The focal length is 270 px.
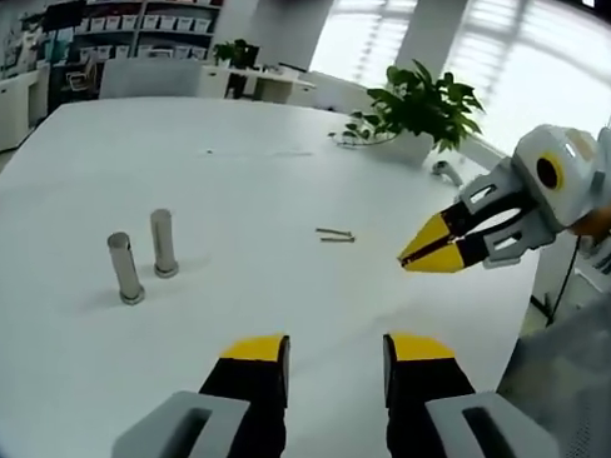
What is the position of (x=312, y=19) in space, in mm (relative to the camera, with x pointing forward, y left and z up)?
(3617, -17, 3696)

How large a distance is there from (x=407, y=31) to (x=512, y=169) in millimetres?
3219

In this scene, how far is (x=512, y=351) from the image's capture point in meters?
0.247

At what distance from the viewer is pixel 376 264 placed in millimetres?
340

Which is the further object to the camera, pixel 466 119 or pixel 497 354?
pixel 466 119

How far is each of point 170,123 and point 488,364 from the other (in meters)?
0.800

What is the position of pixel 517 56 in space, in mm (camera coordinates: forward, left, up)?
(1415, -1867, 1562)

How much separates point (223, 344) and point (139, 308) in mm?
84

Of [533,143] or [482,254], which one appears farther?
[482,254]

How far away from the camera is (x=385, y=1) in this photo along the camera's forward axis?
2.453 m

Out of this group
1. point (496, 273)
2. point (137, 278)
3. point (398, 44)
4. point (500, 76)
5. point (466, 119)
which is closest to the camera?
point (137, 278)

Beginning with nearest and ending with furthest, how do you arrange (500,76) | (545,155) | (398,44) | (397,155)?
(545,155)
(397,155)
(500,76)
(398,44)

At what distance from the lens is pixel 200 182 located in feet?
1.291

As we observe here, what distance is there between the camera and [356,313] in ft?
0.861

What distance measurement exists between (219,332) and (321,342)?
9.0 centimetres

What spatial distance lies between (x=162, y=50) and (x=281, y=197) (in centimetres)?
493.5

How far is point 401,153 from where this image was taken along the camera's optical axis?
0.836 metres

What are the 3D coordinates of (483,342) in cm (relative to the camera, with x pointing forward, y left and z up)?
(25.5, -21.9, -14.6)

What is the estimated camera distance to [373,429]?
15.9 centimetres

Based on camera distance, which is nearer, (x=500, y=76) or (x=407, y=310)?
(x=407, y=310)

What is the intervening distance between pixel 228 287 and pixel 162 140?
414 mm

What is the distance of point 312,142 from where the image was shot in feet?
2.409

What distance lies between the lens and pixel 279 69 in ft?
11.305
